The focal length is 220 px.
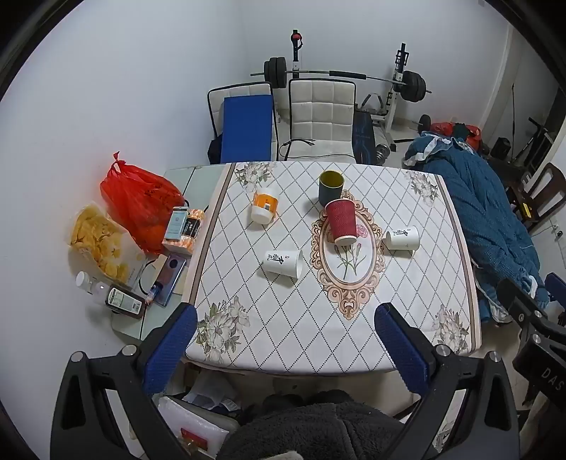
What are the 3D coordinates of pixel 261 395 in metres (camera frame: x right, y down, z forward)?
(-0.124, 0.862, 0.980)

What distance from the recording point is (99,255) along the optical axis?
42.9 centimetres

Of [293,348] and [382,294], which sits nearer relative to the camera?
[293,348]

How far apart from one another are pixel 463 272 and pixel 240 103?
1370 mm

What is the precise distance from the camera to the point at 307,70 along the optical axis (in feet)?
5.624

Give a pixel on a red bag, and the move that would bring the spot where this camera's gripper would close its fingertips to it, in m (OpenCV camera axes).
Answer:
[136,201], offset (-0.444, -0.150, 0.404)

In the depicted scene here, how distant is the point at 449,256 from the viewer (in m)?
0.558

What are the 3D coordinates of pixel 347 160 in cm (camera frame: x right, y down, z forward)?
(39.0, -49.4, 123.7)

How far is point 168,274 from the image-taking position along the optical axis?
590mm

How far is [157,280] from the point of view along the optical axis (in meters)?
0.583

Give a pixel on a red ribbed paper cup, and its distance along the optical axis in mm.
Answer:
(340,221), 570 mm

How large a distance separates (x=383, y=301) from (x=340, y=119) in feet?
3.776

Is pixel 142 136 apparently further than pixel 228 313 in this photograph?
Yes

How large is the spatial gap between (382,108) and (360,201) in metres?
2.036

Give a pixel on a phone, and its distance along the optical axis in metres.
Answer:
[168,279], 0.583 metres

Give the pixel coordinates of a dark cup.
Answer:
(330, 188)

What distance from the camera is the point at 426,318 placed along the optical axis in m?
0.477

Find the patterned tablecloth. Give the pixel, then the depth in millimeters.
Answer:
(406, 289), 525 millimeters

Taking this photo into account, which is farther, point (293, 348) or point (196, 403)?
point (196, 403)

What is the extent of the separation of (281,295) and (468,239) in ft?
4.211

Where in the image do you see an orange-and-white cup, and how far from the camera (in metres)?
(264, 207), 0.613 metres

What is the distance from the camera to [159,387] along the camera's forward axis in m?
0.068

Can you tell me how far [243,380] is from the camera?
103.1 cm
